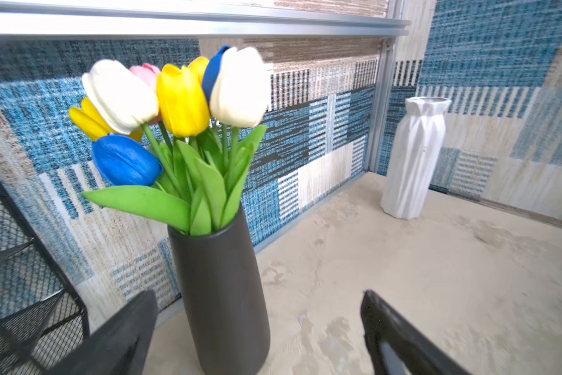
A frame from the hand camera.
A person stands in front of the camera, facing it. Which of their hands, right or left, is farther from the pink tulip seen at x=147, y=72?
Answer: left
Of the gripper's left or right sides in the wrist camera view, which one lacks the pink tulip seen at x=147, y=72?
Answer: right
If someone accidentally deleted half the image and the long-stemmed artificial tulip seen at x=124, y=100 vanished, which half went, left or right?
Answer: left
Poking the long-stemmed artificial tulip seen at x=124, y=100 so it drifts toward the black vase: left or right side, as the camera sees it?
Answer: left
